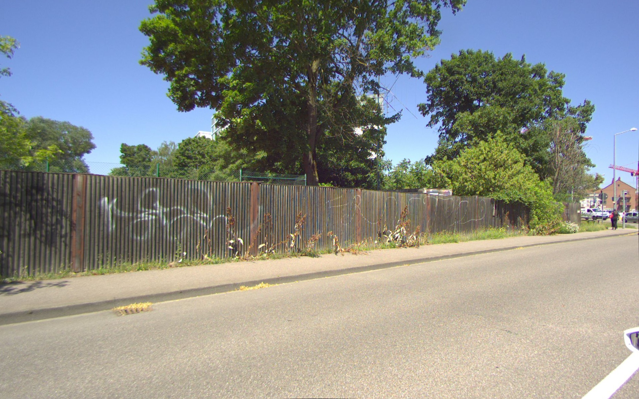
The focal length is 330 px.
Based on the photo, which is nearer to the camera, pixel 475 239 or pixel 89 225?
pixel 89 225

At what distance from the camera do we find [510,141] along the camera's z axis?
24.8m

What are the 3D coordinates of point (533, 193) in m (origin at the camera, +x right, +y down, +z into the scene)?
(12.91, -0.50, 19.97)

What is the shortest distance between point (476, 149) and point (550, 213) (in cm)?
580

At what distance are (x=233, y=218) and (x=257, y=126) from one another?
7666 millimetres

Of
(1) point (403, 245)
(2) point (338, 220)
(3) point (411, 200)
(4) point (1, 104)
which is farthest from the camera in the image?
(3) point (411, 200)

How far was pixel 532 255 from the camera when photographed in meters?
10.7

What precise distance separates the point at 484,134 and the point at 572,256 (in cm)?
1605

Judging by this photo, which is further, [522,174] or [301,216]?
[522,174]

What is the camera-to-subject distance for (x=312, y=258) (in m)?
9.03

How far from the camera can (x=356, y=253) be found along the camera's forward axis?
995 centimetres

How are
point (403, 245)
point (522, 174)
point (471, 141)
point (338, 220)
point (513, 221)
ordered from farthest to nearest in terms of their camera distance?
point (471, 141)
point (522, 174)
point (513, 221)
point (403, 245)
point (338, 220)

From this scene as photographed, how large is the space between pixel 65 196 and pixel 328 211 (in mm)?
6936

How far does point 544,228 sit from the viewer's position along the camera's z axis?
19209mm

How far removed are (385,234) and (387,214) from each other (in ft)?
2.68

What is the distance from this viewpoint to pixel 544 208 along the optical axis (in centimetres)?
1991

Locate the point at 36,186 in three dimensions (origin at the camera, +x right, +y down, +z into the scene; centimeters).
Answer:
(-568, -31, 653)

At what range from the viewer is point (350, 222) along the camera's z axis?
453 inches

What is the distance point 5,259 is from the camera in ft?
20.8

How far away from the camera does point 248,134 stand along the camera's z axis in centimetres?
1692

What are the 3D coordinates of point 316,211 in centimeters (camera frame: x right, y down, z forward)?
(-18, 32, 1060)

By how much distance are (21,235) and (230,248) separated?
168 inches
